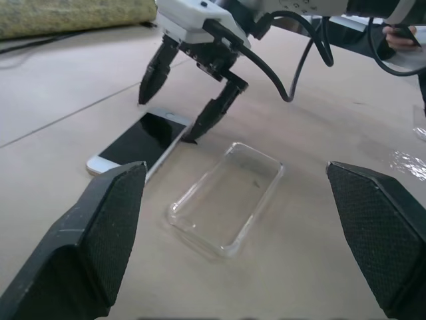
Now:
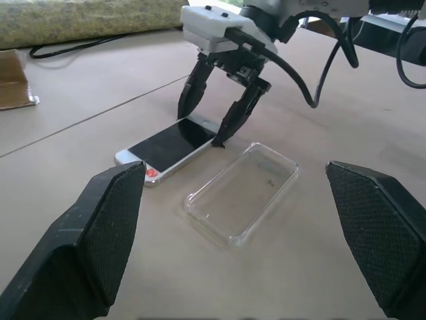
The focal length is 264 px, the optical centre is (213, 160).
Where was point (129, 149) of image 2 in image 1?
[100, 155]
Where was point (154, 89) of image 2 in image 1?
[123, 89]
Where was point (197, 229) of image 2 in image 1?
[184, 242]
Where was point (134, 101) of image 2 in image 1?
[101, 103]
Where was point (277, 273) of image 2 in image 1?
[274, 281]
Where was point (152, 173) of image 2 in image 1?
hidden
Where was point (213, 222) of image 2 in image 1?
[201, 232]
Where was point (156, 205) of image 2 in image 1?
hidden
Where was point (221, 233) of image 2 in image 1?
[211, 243]
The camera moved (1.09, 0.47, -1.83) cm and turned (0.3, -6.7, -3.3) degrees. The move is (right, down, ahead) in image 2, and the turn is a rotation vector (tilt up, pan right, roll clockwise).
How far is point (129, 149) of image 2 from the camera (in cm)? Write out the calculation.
Match in image 1: (100, 155)
Lens distortion: small
Without the rotation = (100, 155) rotated by (-0.3, 6.7, 3.3) degrees = (135, 151)
Disparity in x = 135 − 129 = 6 px, too small to triangulate
Depth ≈ 25.7 cm
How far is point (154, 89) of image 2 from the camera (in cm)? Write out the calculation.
Match in image 1: (123, 89)
Lens distortion: small
Without the rotation = (123, 89) rotated by (-0.3, 6.7, 3.3) degrees = (160, 89)
Disparity in x = 160 − 154 = 6 px, too small to triangulate
Depth ≈ 34.8 cm
